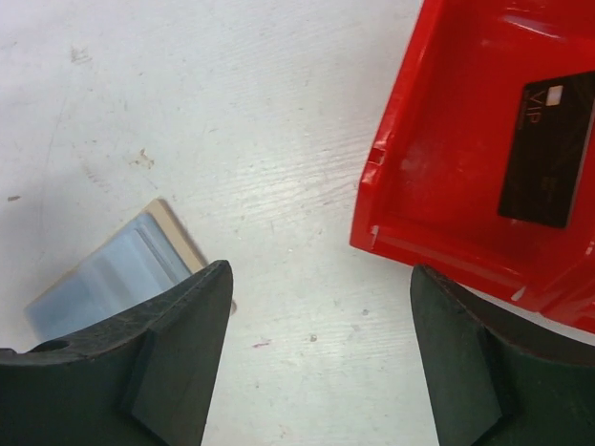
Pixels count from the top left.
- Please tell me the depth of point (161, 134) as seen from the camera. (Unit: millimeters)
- about 323 mm
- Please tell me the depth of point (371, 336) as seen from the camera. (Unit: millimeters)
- about 292 mm
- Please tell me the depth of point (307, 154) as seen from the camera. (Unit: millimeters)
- about 295 mm
